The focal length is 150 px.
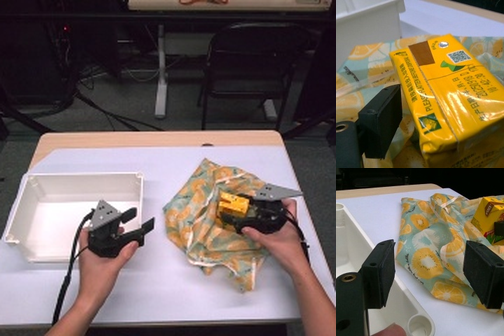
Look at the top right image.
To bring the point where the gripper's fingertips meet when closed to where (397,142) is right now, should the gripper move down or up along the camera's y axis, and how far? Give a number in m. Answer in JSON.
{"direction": "down", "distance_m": 0.033}

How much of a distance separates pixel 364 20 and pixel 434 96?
23.1 cm

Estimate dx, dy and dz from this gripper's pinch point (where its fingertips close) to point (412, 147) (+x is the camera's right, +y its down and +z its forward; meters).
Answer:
(-0.031, 0.050, 0.028)

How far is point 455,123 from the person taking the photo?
0.045 metres

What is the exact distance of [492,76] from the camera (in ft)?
0.197

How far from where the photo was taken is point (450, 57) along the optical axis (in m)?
0.079

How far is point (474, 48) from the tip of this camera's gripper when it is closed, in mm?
76

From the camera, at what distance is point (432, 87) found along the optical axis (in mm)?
66

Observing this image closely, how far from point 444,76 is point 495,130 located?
0.108 ft

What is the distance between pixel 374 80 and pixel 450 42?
0.073 meters

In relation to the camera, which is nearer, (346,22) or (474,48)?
(474,48)

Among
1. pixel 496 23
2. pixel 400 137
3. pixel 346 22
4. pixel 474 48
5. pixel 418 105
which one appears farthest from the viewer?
pixel 496 23

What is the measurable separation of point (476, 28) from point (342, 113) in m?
0.297

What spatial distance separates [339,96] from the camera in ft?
0.424

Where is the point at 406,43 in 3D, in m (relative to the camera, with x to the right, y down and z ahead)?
(-0.013, -0.040, 0.156)

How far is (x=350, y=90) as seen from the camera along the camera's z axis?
0.427 feet

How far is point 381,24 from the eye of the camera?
270mm

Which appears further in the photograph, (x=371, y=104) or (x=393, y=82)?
(x=393, y=82)

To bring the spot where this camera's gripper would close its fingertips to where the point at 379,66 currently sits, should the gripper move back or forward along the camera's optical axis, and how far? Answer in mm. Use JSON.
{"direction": "forward", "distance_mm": 37}

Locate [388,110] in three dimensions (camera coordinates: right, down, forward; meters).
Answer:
(-0.015, 0.013, 0.075)

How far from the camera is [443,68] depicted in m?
0.074

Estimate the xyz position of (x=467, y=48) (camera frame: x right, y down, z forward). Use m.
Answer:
(0.051, -0.038, 0.159)

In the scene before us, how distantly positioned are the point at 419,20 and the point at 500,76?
294mm

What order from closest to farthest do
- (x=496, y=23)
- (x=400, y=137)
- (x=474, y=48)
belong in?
(x=400, y=137), (x=474, y=48), (x=496, y=23)

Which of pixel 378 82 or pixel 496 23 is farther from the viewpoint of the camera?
pixel 496 23

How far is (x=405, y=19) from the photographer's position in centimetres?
39.4

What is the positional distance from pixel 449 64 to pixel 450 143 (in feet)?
0.143
